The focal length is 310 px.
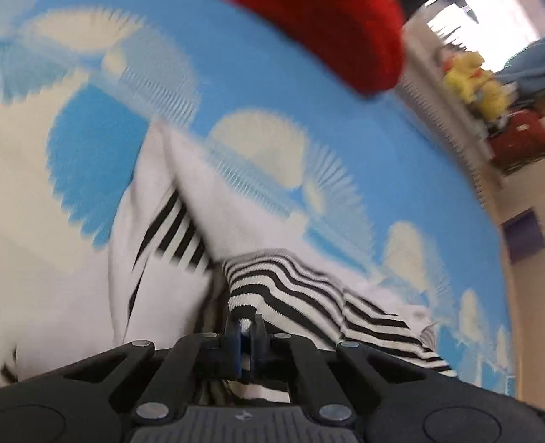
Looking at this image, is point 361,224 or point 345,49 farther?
point 345,49

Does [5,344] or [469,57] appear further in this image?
[469,57]

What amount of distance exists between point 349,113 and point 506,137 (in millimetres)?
1110

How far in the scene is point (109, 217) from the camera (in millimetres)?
210

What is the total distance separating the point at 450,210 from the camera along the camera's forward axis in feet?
2.351

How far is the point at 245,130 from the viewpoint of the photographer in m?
0.354

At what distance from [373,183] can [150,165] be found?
14.54 inches

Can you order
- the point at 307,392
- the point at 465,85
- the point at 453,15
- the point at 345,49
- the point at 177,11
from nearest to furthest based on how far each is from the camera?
1. the point at 307,392
2. the point at 177,11
3. the point at 345,49
4. the point at 465,85
5. the point at 453,15

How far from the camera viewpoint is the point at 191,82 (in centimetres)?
33.6

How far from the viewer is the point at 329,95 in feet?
1.818

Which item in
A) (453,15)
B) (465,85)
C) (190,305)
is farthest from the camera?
(453,15)

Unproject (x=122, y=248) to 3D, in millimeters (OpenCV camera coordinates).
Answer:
(-104, 18, 199)

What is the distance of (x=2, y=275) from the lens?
0.467 ft

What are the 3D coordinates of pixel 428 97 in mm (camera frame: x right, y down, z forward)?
(620, -496, 1053)

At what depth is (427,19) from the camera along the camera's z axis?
141.8 centimetres

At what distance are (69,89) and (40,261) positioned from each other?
0.171 metres

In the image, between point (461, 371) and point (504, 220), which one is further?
point (504, 220)

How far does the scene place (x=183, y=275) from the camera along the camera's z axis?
0.218 metres

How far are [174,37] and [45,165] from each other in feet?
0.894

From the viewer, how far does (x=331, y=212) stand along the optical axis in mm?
384

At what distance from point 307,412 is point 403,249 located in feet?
1.482

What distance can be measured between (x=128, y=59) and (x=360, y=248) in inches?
14.29

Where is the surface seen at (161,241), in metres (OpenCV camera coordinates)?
(-0.081, 0.014, 0.218)
